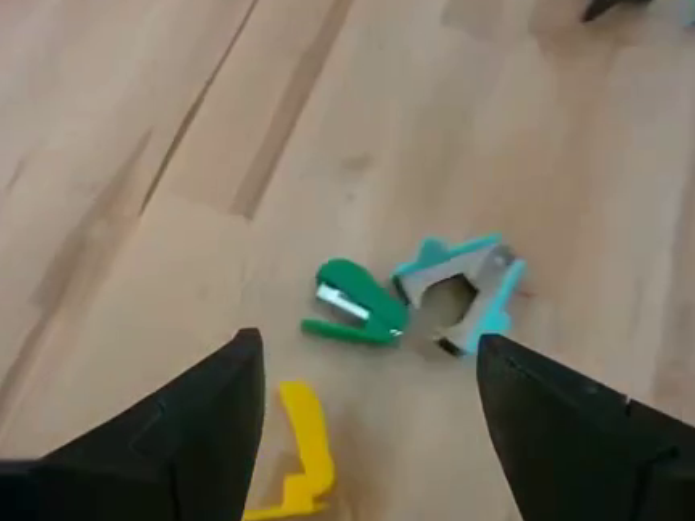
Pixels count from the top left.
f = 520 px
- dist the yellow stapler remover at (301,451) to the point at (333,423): 2 cm
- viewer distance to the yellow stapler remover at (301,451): 21 cm
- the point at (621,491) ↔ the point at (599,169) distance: 27 cm
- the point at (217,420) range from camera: 7 cm
